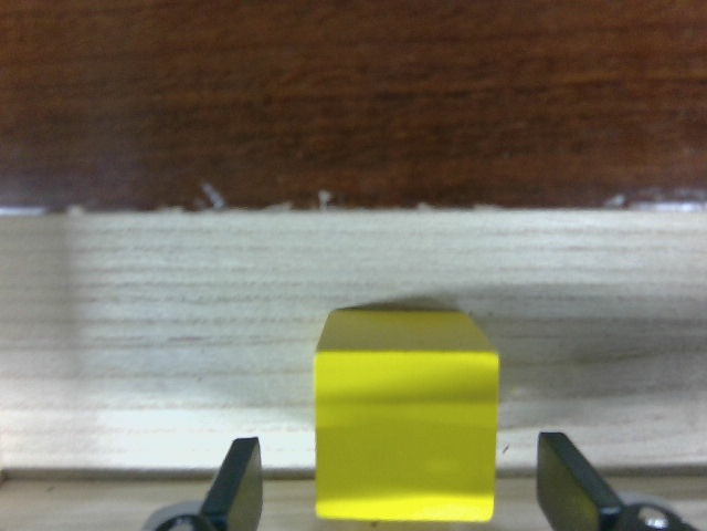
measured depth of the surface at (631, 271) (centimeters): 18
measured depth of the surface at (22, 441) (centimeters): 19
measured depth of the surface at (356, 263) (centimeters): 18
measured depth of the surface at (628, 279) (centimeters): 18
